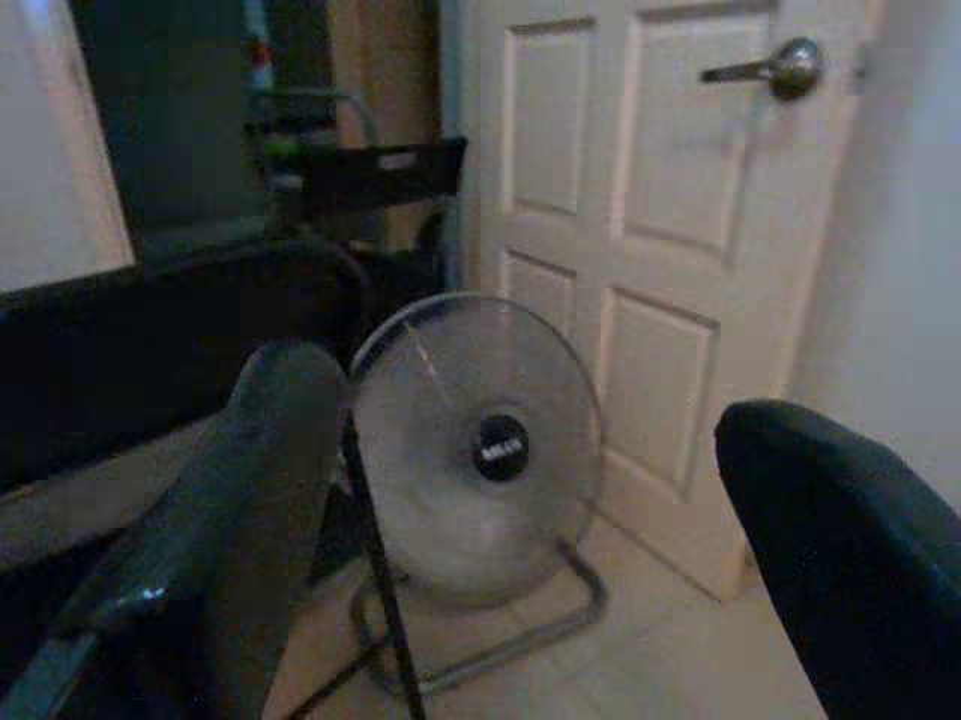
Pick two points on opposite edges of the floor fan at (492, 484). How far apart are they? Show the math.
True size ≈ 54.4 cm
Edges: (443, 294), (535, 647)
Size in pixels = √((535 - 443)² + (647 - 294)²) = 365 px
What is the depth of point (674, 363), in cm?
95.7
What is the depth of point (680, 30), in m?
0.821
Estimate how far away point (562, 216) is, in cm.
108.0
